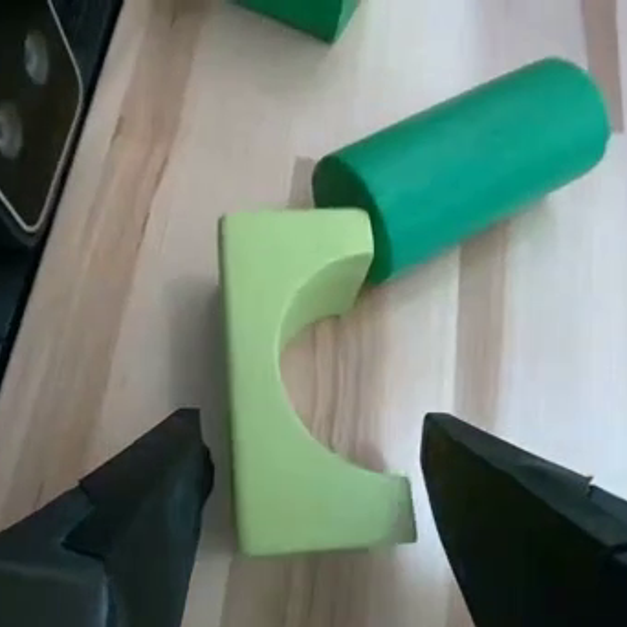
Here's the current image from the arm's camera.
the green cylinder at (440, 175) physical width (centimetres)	2.7
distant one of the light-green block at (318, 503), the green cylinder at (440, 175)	green cylinder
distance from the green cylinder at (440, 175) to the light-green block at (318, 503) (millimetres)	69
